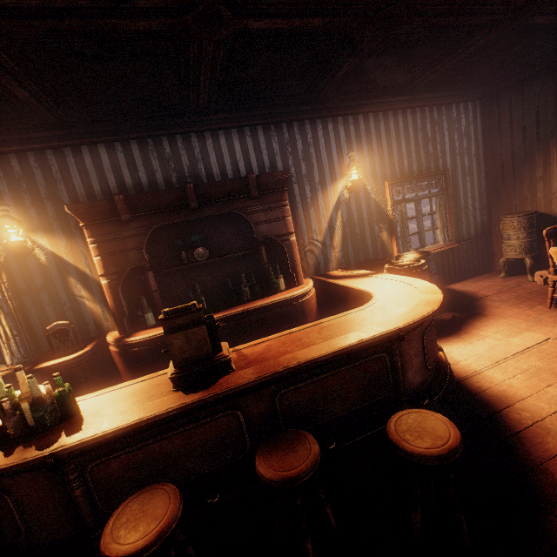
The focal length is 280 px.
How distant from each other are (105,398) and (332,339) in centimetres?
195

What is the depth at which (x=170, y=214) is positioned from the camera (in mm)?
4105

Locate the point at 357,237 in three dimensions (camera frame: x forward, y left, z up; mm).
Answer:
(5523, -1562, 820)

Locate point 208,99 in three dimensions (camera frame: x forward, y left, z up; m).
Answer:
(3.90, 0.98, 2.50)

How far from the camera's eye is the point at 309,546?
1.63 metres

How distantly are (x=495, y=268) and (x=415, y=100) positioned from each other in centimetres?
422

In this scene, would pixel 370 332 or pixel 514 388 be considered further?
pixel 514 388

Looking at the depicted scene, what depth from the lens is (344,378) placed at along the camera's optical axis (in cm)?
240

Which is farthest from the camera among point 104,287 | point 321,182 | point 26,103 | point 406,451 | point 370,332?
point 321,182

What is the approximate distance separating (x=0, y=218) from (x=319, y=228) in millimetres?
4841

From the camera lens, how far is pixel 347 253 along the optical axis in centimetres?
550

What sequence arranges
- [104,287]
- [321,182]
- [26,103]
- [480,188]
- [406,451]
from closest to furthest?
[406,451] < [26,103] < [104,287] < [321,182] < [480,188]

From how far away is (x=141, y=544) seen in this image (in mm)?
1350

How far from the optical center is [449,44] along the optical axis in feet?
12.5

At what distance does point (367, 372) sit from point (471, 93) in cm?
664

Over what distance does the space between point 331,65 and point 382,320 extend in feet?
11.2

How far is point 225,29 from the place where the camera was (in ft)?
8.70

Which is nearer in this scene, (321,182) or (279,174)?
(279,174)

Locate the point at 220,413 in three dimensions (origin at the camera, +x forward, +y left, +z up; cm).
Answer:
(211, 44, -102)

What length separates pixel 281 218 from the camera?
4605 millimetres

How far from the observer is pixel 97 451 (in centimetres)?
190

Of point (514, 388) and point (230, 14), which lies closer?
point (230, 14)

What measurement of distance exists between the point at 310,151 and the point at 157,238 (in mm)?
3047
